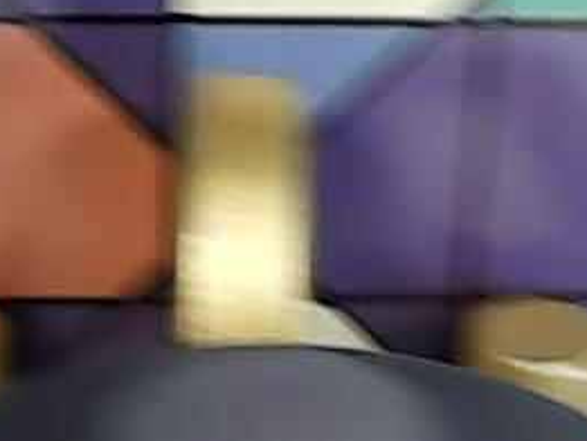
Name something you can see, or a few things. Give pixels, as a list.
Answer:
- gold faucet [246, 210]

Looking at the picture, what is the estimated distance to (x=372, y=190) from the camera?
301mm

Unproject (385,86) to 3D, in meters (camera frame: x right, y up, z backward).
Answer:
(0.018, 0.026, -0.290)

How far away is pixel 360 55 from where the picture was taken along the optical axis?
0.287 metres

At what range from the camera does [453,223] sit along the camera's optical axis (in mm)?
304

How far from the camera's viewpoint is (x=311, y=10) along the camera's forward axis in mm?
283

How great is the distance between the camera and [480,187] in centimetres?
30.0

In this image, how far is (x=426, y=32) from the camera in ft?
0.936

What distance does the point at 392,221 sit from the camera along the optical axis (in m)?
0.304

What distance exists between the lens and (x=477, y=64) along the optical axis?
0.288 m
